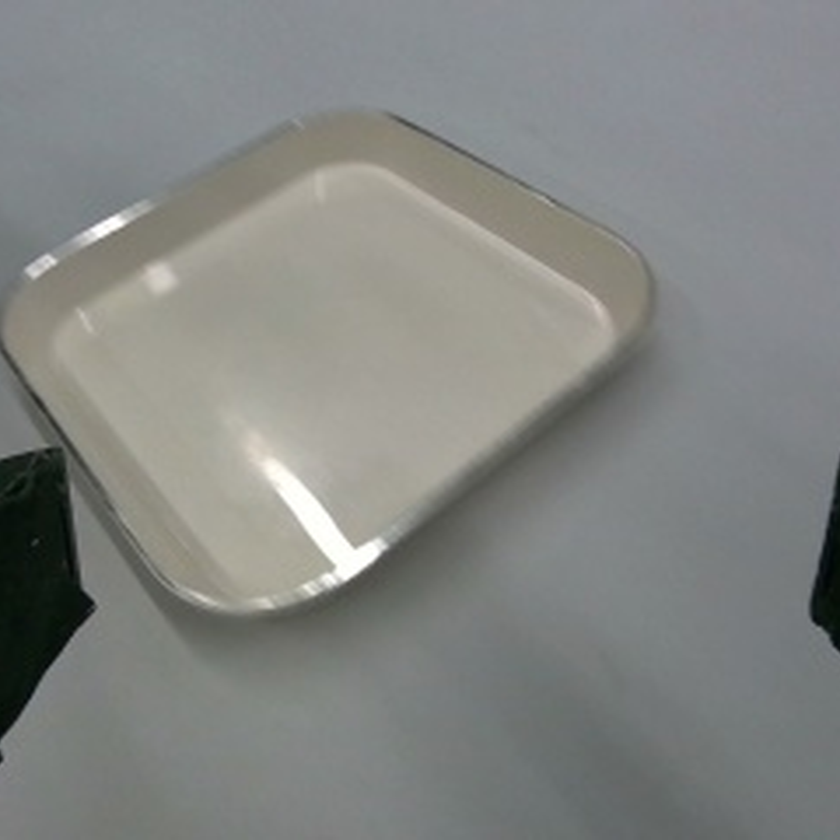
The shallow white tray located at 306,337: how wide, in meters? 0.150 meters
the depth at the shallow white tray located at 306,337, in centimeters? 22.5 centimeters
